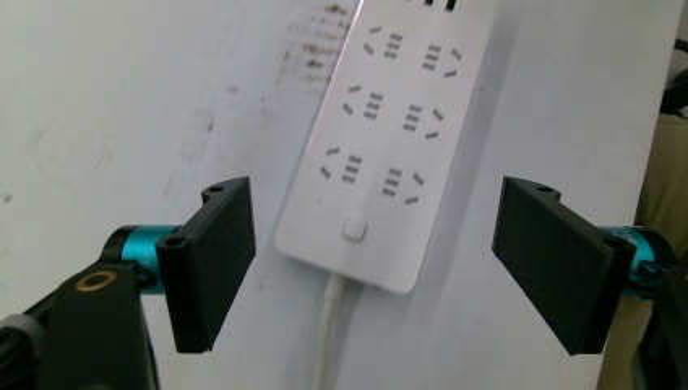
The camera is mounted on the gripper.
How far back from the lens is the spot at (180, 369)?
22.3 cm
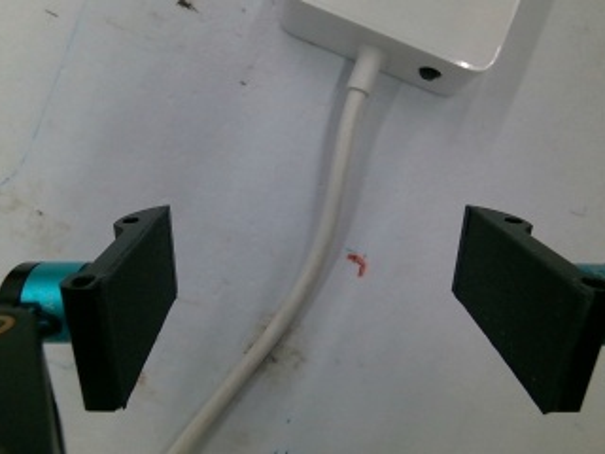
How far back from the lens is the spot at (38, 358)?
5.6 cm
